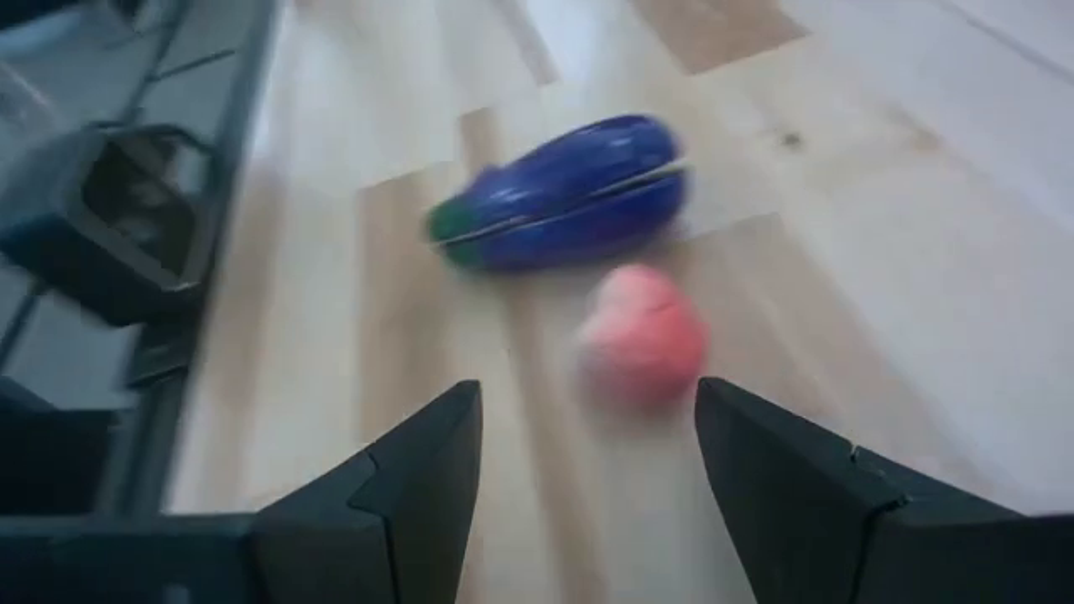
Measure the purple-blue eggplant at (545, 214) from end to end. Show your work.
True size ≈ 6.7 cm
Edge pixels: (446, 256), (678, 159)
Apparent size = √((678 − 446)² + (256 − 159)²) = 251 px
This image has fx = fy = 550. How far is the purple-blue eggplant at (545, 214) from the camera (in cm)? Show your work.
Distance = focal length × true size ÷ apparent size = 550 × 6.7 ÷ 251 = 14.7 cm
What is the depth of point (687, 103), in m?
0.189
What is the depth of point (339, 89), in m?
0.258
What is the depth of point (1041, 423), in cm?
10.5
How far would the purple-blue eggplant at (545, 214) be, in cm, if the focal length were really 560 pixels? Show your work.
Distance = focal length × true size ÷ apparent size = 560 × 6.7 ÷ 251 = 14.9 cm
